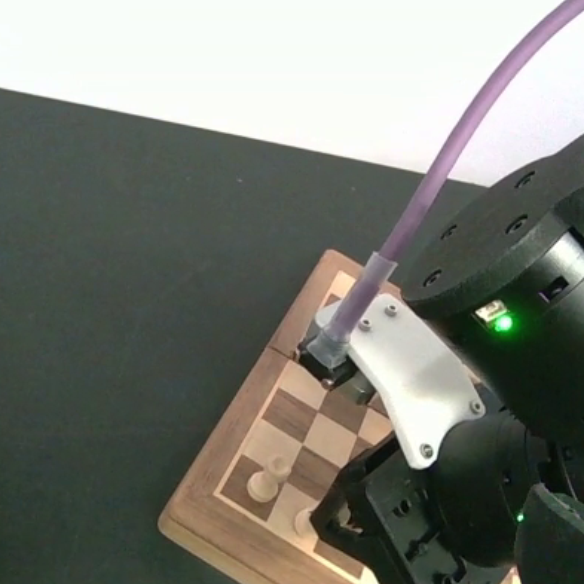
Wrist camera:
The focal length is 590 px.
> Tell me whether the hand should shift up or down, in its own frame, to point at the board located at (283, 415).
down
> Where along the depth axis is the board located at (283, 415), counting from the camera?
0.371 m
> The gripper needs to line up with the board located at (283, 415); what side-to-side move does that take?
0.016 m to the right
